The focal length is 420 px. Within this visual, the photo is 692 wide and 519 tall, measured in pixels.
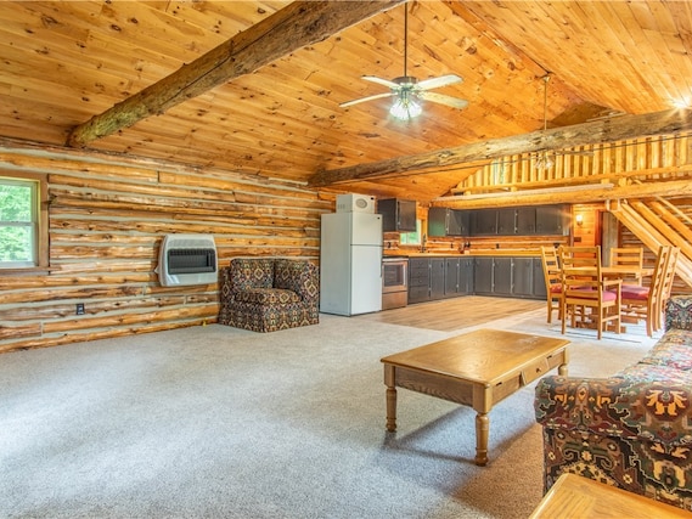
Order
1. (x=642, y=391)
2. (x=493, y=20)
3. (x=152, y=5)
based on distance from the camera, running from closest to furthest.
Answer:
(x=642, y=391) → (x=152, y=5) → (x=493, y=20)

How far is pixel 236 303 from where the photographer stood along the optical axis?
5.80 meters

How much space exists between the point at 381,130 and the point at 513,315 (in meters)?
3.74

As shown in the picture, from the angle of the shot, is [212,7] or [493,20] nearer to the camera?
[212,7]

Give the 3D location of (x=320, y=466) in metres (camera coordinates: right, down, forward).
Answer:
(-0.13, 1.05, 2.11)

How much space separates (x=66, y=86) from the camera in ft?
13.1

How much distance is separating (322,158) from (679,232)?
6701mm

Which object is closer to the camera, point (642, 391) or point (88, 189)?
point (642, 391)

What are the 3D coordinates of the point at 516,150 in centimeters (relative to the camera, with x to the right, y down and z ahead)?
(210, -135, 511)

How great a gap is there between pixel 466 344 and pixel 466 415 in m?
0.46

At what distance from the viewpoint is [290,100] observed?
16.6 ft

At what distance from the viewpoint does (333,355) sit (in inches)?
168

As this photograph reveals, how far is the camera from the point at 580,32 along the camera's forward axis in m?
3.74

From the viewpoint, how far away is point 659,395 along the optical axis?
4.08 ft

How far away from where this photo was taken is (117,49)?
3.67m

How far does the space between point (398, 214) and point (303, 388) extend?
538cm

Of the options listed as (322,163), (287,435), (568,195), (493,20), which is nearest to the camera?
(287,435)

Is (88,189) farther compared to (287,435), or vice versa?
(88,189)

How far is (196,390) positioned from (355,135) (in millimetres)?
4412

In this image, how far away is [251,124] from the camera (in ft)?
17.5

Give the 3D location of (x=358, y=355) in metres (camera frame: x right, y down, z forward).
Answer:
(0.13, 0.99, 4.29)

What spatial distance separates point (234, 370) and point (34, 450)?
162cm

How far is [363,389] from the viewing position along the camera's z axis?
10.7 ft
